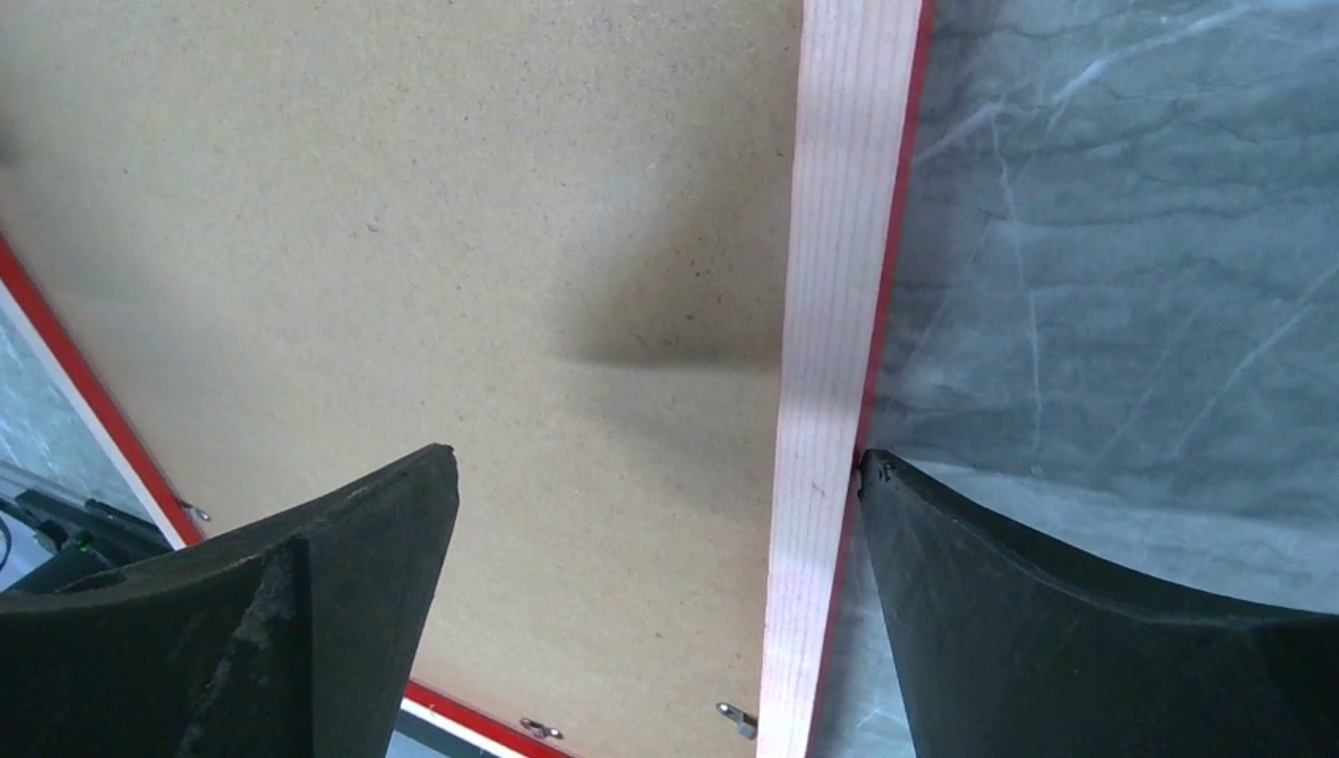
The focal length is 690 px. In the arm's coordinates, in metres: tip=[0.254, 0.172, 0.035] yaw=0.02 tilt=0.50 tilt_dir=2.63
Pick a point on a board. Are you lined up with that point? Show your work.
Board: at (392, 221)
Spot straight below the gripper: (697, 406)
Gap right in the image ≈ -0.083 m
Gap up in the image ≈ 0.034 m
Image right, in the arm's axes = (cos(yaw), sin(yaw)) = (cos(0.02), sin(0.02)) = (1.000, 0.020)
Image up, in the arm's axes = (-sin(yaw), cos(yaw)) = (-0.020, 1.000)
Move = gap right * image right + gap up * image up = -0.083 * (1.000, 0.020) + 0.034 * (-0.020, 1.000) = (-0.084, 0.032) m
Goal = tip + move = (0.254, 0.172) + (-0.084, 0.032) = (0.170, 0.204) m
Length of the move = sqrt((-0.084)^2 + 0.032^2) = 0.090 m
Lined up (within 0.02 m)? 0.090 >= 0.02, so no
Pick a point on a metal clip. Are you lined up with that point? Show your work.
Metal clip: at (746, 722)
Spot straight below the gripper: (697, 406)
Gap right in the image ≈ 0.019 m
Gap up in the image ≈ -0.129 m
Image right, in the arm's axes = (cos(yaw), sin(yaw)) = (cos(0.02), sin(0.02)) = (1.000, 0.020)
Image up, in the arm's axes = (-sin(yaw), cos(yaw)) = (-0.020, 1.000)
Move = gap right * image right + gap up * image up = 0.019 * (1.000, 0.020) + (-0.129) * (-0.020, 1.000) = (0.022, -0.129) m
Goal = tip + move = (0.254, 0.172) + (0.022, -0.129) = (0.276, 0.043) m
Length of the move = sqrt(0.022^2 + (-0.129)^2) = 0.131 m
Lined up (within 0.02 m)? 0.131 >= 0.02, so no
